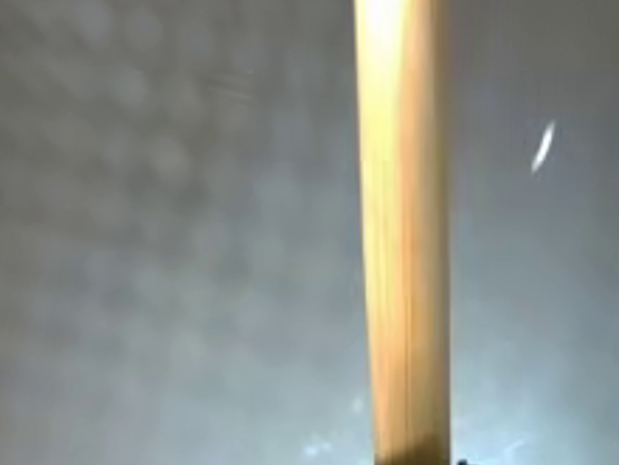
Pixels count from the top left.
Input: Calculate the distance from the spot at pixel [274, 204] to the spot at pixel [175, 159]. I need it in centimetres.
Output: 3 centimeters
Input: If I'm looking through this camera, how far away is the spot at pixel [274, 204] (centimetres)?
Output: 27 centimeters
Input: What's the depth to the spot at pixel [21, 226] (centimetres)?
Output: 30 centimeters
Input: If I'm looking through this camera, how far away is the spot at pixel [595, 421] (centimetres)?
Output: 23 centimeters
Input: Quick check: how far is the spot at pixel [139, 49] from the spot at pixel [192, 317] (centimetres)?
Output: 8 centimeters
